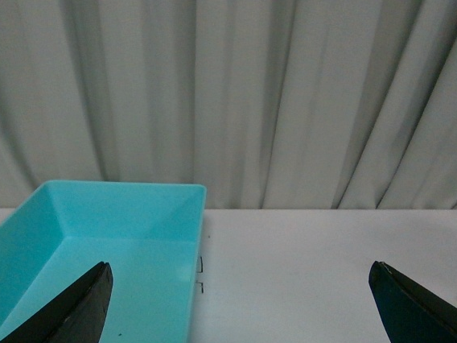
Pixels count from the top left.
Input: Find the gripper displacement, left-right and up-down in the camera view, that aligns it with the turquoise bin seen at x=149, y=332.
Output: Left by 7.6 centimeters, then down by 25.4 centimeters.
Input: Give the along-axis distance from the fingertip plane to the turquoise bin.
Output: About 16.6 centimeters.
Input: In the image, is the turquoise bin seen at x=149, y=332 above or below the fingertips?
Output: Below.
